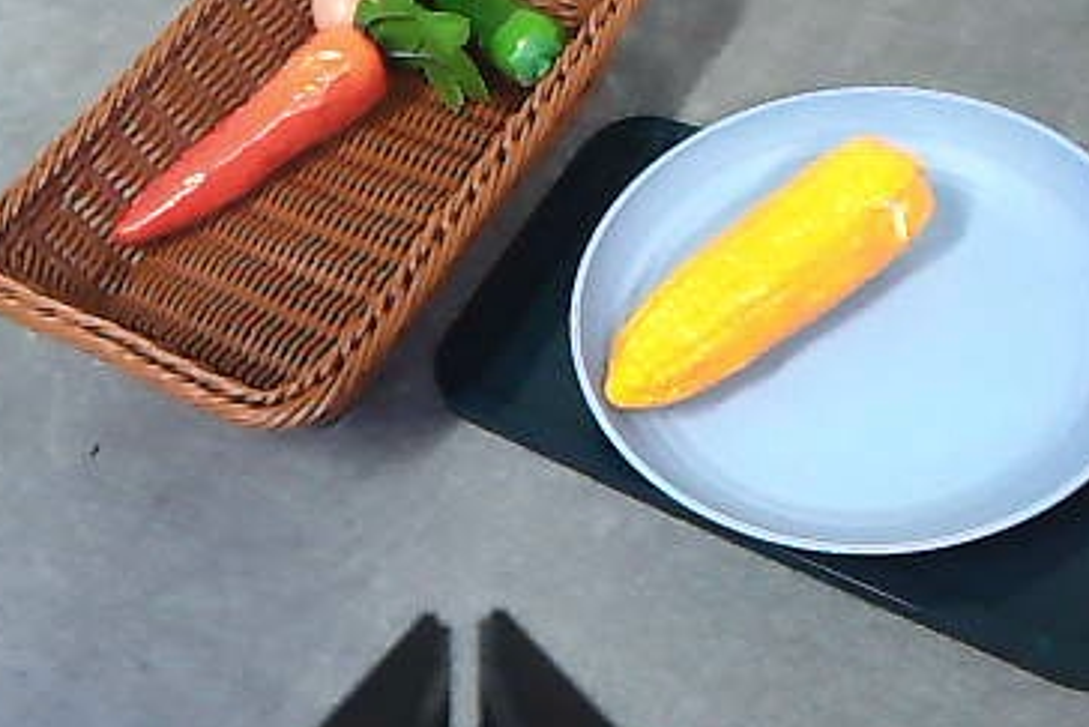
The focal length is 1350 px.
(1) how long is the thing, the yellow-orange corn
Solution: approx. 13.5 cm
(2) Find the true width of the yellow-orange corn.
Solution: approx. 4.4 cm
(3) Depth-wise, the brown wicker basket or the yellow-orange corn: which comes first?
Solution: the yellow-orange corn
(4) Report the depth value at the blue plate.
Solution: approx. 45.8 cm
